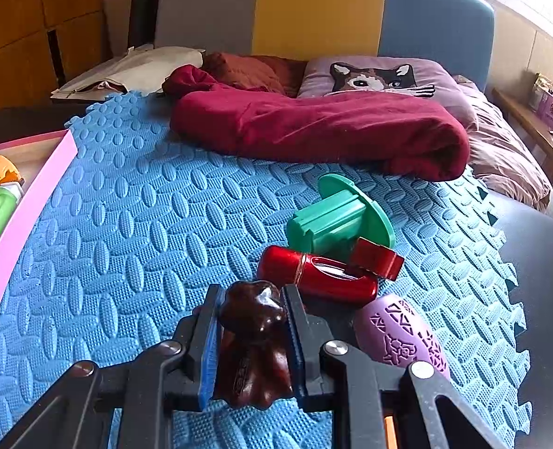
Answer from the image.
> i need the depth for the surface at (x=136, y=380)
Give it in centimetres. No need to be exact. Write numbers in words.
Six centimetres
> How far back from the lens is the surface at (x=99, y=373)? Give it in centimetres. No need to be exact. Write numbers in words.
Six centimetres
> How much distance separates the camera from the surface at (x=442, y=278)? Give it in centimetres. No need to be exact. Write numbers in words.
Nineteen centimetres
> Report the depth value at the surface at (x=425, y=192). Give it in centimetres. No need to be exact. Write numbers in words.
Twenty-six centimetres
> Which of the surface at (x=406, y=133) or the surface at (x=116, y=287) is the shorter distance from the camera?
The surface at (x=116, y=287)
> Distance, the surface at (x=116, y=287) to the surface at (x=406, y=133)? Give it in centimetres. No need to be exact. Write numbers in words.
Twenty-six centimetres
